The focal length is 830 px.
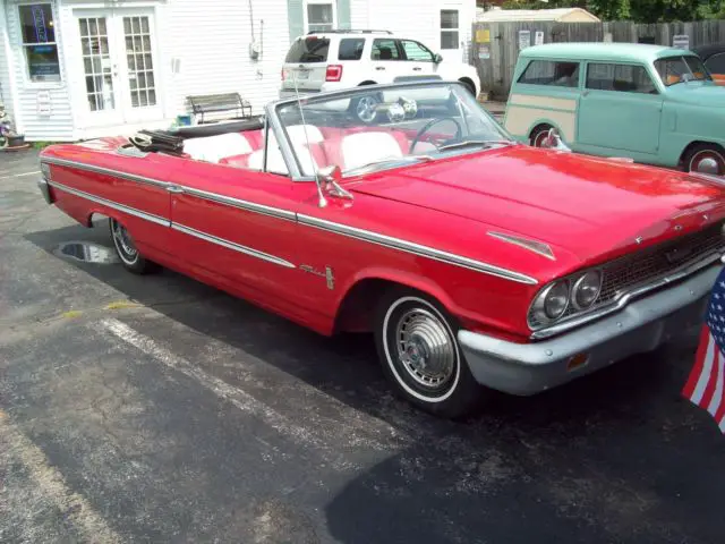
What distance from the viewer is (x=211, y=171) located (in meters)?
5.31

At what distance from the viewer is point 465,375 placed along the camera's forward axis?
155 inches

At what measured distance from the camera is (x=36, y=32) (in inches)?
584

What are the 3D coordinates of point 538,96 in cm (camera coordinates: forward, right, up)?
(1123, 237, 236)

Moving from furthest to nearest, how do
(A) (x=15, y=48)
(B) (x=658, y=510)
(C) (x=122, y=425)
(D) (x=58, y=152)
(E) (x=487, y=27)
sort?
(E) (x=487, y=27) → (A) (x=15, y=48) → (D) (x=58, y=152) → (C) (x=122, y=425) → (B) (x=658, y=510)

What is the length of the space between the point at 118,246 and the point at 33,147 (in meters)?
9.36

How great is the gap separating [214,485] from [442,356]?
122cm

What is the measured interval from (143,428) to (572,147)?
26.8ft

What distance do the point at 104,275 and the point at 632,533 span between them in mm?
4946

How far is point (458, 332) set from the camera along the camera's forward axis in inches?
148

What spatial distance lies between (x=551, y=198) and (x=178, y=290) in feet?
11.0

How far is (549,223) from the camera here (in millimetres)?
3703

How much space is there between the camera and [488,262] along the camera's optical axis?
3535 mm

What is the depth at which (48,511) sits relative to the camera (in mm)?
3523

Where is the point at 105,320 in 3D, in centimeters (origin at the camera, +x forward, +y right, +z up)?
(582, -179, -34)

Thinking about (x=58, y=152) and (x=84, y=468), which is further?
(x=58, y=152)

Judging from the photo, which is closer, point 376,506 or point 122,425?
point 376,506

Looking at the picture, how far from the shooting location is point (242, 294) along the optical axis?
16.9 ft

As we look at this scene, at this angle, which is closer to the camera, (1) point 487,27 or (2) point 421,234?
(2) point 421,234

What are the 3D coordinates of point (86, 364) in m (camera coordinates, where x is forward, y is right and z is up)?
(5.05, -1.67, -0.56)

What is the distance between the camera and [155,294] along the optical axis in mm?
6336

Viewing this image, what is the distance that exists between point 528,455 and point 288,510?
1119mm

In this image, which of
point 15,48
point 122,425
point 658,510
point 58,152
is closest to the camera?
point 658,510
